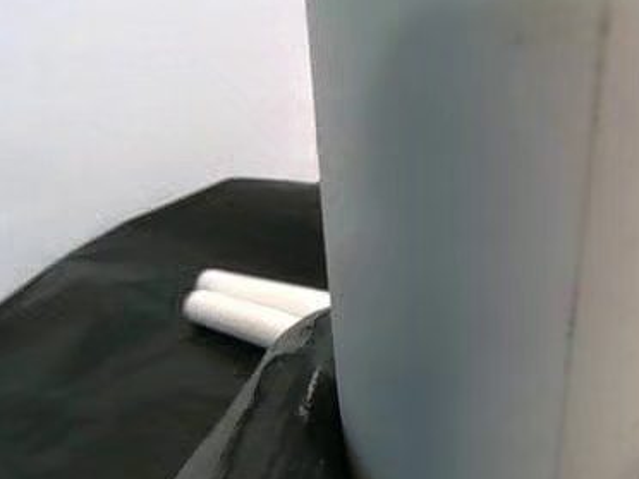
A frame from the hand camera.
Which sits further from the lens, the surface at (43, 292) or the surface at (337, 165)?
The surface at (43, 292)
Estimate depth: the surface at (406, 43). A rough figure will do.
Roughly 5cm
Give me the range from the camera to the surface at (409, 421). A rough figure will do.
Roughly 6cm
Need depth of the surface at (571, 155) from the camera. A rough figure will do.
Roughly 5cm
What's farther from the viewpoint: the surface at (227, 278) or the surface at (586, 478)?
The surface at (227, 278)
